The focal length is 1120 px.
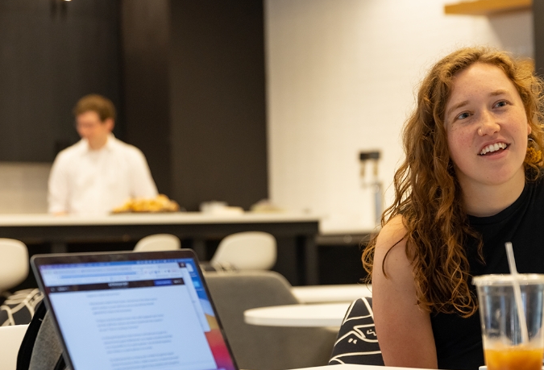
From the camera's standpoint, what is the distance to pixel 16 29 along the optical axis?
8452mm

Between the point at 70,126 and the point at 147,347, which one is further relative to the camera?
the point at 70,126

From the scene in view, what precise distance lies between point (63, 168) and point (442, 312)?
6215 mm

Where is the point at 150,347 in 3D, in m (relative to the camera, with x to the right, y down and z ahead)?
(-0.15, 0.20, 1.37)

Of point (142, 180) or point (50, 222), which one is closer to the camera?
point (50, 222)

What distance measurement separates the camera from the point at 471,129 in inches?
76.9

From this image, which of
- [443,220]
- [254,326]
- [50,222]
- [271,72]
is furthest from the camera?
[271,72]

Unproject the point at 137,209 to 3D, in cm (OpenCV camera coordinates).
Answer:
(-82, 15, 688)

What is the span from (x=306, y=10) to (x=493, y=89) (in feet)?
23.8

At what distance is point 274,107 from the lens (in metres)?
9.35

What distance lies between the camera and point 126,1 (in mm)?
9004

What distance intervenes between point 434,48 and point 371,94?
68 cm

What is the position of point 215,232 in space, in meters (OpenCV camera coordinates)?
(-0.35, 0.30, 7.06)

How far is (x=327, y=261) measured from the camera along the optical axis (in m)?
7.86

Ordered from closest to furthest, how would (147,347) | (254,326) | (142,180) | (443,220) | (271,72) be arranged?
1. (147,347)
2. (443,220)
3. (254,326)
4. (142,180)
5. (271,72)

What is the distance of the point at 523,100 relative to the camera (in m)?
2.08

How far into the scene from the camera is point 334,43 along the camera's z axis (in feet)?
29.1

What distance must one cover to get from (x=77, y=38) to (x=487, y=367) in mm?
7833

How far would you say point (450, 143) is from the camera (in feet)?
6.51

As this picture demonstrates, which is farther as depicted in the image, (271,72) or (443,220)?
(271,72)

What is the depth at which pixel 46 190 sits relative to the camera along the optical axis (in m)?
8.87

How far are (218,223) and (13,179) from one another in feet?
7.61

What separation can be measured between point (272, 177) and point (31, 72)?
215 cm
